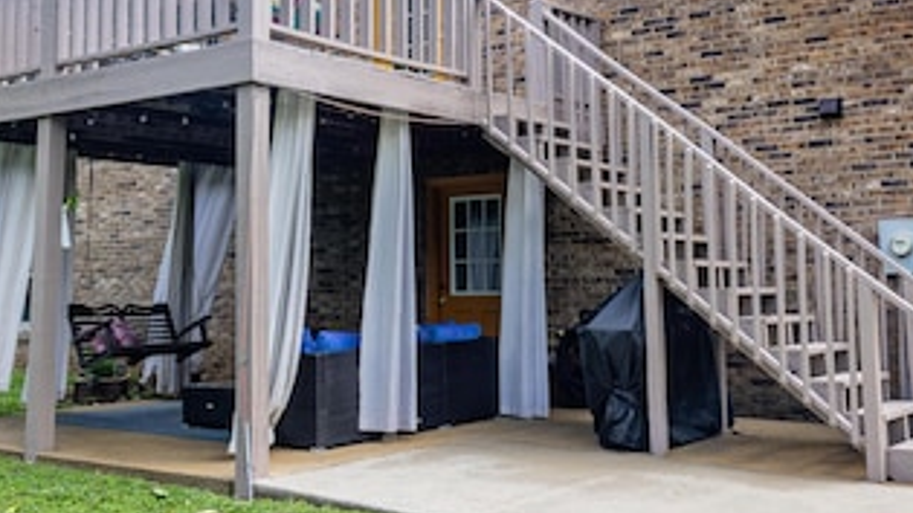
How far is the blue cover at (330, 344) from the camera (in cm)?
744.1
